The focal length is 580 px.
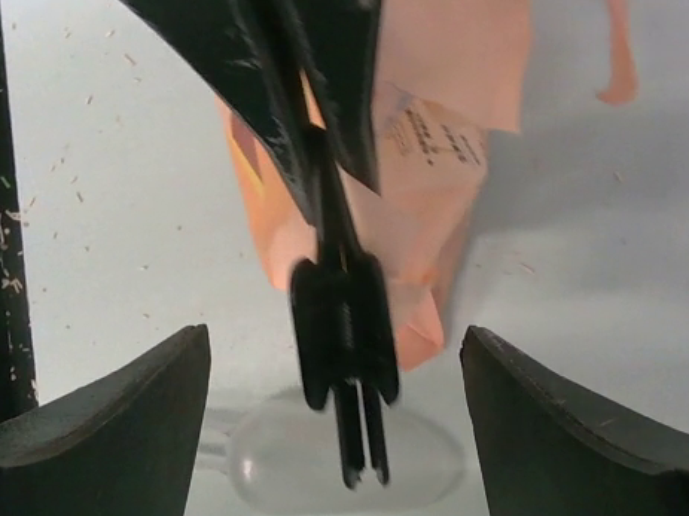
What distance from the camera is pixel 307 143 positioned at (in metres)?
0.14

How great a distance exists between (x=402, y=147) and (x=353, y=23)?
0.328 ft

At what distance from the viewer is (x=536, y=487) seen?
0.09 metres

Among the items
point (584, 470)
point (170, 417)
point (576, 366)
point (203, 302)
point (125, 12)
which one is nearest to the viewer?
point (584, 470)

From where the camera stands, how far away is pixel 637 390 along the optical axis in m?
0.28

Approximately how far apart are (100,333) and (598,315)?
297 mm

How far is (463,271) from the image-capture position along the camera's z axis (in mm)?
307

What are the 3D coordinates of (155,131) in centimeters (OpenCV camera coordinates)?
(-12.0, -8.0, 37.1)

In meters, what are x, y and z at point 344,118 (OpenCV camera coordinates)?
(0.000, -0.031, 0.132)

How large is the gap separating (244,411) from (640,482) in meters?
0.30

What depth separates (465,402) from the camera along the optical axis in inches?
11.89

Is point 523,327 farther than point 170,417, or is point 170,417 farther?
point 523,327

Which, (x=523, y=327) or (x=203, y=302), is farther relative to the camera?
(x=203, y=302)

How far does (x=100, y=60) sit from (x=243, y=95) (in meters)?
0.32

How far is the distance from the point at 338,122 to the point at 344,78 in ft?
0.04

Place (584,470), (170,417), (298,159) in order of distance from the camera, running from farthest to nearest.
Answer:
1. (298,159)
2. (170,417)
3. (584,470)

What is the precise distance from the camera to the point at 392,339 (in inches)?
5.86

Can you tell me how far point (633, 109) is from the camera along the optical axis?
288 mm

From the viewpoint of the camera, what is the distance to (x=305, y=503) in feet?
0.98

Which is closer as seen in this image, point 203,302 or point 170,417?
point 170,417

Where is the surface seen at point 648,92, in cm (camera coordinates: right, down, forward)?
(14.9, -8.1, 28.6)

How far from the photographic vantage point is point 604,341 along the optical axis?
0.28 meters

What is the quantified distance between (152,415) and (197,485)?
0.886 feet
